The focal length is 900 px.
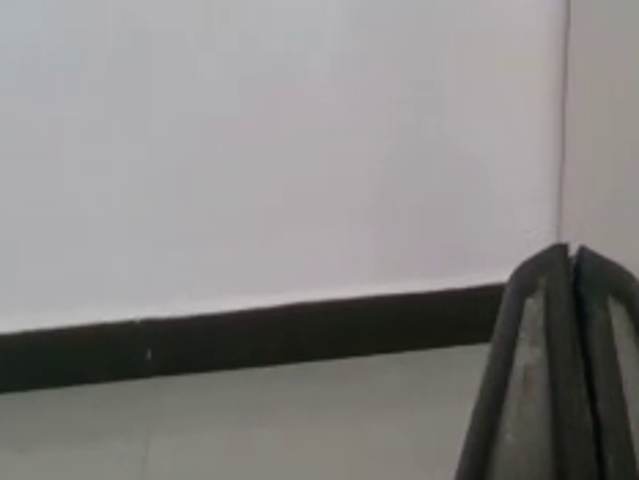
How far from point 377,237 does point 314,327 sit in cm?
8.3

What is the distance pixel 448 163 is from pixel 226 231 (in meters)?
0.151

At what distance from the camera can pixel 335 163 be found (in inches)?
22.95

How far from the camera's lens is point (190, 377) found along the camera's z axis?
2.203 feet

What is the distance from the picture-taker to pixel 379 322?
64.6cm

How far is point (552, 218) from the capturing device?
60.6 cm

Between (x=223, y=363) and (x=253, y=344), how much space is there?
2.7 centimetres

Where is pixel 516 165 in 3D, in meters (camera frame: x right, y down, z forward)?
(0.130, -0.049, 0.584)

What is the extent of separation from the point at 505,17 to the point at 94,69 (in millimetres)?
236

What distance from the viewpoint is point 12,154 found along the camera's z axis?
1.906 ft

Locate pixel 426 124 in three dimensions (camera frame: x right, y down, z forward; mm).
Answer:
(69, -72, 568)

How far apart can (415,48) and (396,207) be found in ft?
0.361

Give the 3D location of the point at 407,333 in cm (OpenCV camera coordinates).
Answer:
(6.5, 6.7, 65.1)

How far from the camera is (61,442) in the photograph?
649mm

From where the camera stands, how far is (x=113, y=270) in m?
0.626

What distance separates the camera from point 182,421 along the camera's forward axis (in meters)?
0.647

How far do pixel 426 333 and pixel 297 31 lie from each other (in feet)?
0.775

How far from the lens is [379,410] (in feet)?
2.065
